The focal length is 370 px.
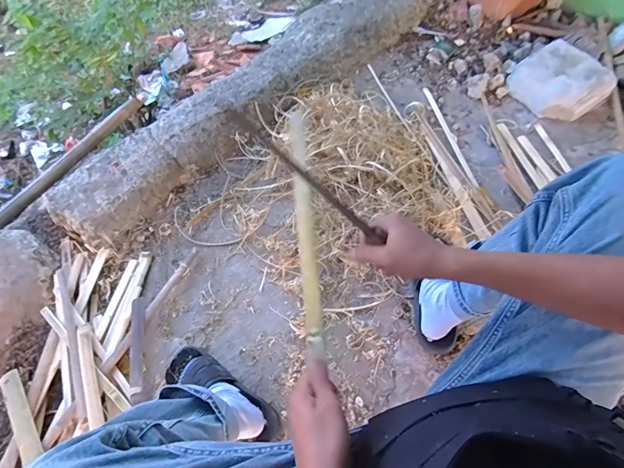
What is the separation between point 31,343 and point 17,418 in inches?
7.89

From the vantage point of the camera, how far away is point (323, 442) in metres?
0.355

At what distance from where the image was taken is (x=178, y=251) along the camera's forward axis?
1.012 metres

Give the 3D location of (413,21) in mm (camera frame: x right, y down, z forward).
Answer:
(374, -791, 1390)

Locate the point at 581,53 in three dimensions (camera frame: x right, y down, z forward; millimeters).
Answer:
(814, -547, 1146)

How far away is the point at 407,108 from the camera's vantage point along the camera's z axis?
118.9cm

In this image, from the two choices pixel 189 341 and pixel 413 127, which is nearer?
pixel 189 341

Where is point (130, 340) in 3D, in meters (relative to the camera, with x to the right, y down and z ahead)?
(-0.417, 0.244, 0.839)

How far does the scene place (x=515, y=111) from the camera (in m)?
1.191

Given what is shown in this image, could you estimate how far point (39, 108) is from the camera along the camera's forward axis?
1.837 metres

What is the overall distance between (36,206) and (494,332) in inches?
49.36

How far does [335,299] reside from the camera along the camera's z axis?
92.2 cm

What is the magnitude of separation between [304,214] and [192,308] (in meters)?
0.571

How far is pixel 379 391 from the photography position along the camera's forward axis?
803 mm

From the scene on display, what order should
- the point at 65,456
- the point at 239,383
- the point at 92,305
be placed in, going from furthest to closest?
1. the point at 92,305
2. the point at 239,383
3. the point at 65,456

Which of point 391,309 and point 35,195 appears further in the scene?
point 35,195

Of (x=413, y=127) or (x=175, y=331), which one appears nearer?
(x=175, y=331)

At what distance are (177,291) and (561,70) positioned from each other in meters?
1.275

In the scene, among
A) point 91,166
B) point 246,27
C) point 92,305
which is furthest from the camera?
point 246,27

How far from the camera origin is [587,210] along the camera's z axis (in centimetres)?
45.9

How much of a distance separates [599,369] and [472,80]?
1.050 meters

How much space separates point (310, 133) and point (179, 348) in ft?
2.214

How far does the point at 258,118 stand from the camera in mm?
1168
